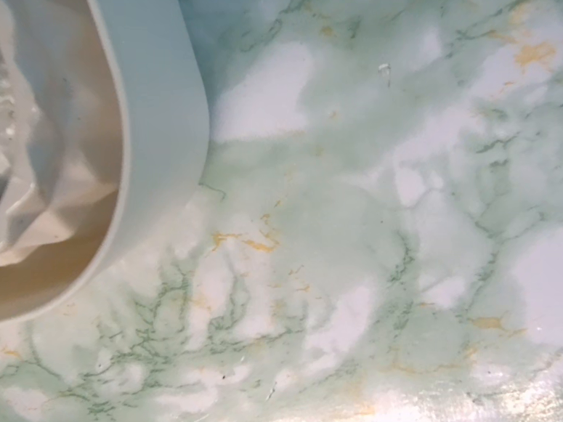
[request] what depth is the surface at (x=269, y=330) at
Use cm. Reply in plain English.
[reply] Seen from the camera, the surface at (x=269, y=330) lies at a depth of 20.3 cm.
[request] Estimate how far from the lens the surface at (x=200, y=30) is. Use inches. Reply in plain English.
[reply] From the viewpoint of this photo, the surface at (x=200, y=30) is 7.5 in away.
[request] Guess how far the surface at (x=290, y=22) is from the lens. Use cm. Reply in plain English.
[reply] The surface at (x=290, y=22) lies at roughly 18.5 cm from the camera.
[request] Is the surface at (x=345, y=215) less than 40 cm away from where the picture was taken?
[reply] yes
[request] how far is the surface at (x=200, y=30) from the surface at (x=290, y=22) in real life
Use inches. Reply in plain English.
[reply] A string stretched from the surface at (x=290, y=22) to the surface at (x=200, y=30) would measure 1.4 in.
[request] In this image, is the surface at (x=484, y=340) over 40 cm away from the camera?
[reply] no
